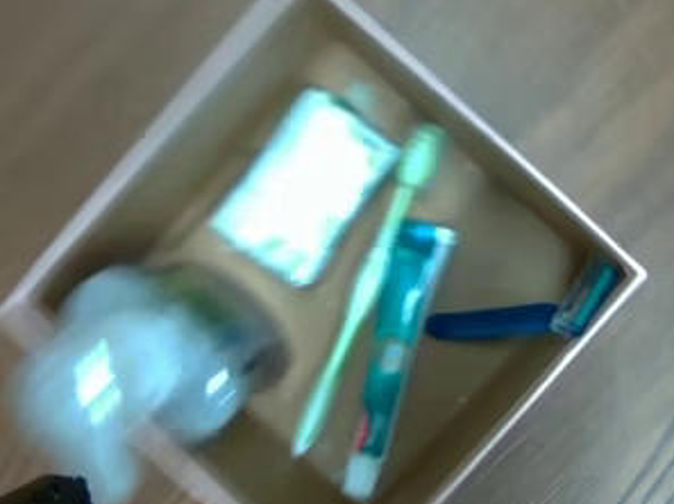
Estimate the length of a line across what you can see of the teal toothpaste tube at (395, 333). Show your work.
Actual size ~ 14.7 cm
Edges: (345, 491), (431, 223)
Size in pixels = sqrt((431 - 345)**2 + (491 - 223)**2) = 281 px
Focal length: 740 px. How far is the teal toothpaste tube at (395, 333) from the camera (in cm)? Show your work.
Depth = focal length * actual size / size in pixels = 740 * 14.7 / 281 = 38.7 cm
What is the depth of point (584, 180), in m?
0.399
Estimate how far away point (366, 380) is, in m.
0.383
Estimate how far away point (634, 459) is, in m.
0.402
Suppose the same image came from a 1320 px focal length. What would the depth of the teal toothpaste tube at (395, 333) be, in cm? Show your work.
Depth = focal length * actual size / size in pixels = 1320 * 14.7 / 281 = 69.1 cm
